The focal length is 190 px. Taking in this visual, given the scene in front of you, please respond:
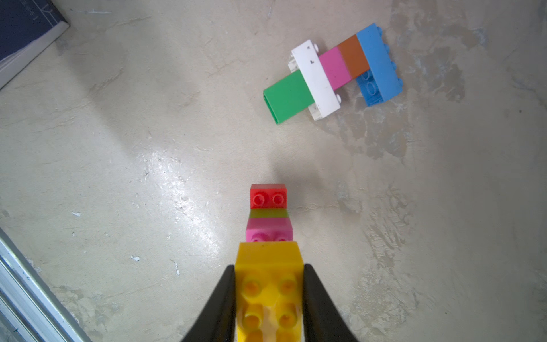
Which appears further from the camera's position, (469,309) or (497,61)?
(469,309)

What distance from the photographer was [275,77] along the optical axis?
0.210m

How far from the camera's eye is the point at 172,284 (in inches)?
9.46

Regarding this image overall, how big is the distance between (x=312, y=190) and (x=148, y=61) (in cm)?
22.3

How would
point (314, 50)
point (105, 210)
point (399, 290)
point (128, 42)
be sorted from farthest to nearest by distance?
1. point (399, 290)
2. point (105, 210)
3. point (128, 42)
4. point (314, 50)

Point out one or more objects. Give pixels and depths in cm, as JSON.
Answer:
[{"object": "yellow brick", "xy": [269, 257], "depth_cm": 8.8}]

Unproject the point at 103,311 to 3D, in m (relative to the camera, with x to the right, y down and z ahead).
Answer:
(-0.210, 0.167, 0.242)

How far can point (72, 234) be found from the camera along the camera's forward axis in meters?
0.226

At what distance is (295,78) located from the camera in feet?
0.588

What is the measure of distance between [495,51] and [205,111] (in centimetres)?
33.3

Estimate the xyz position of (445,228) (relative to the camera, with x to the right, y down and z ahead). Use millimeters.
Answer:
(219, 70, 240)

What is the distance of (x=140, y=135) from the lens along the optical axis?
0.214 metres

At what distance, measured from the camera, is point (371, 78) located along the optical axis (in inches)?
7.78

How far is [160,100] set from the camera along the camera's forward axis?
20.9cm

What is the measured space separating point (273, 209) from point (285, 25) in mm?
178

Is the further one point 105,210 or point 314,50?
point 105,210

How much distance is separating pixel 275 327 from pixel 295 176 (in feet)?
0.509

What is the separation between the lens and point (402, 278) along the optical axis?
0.810 ft
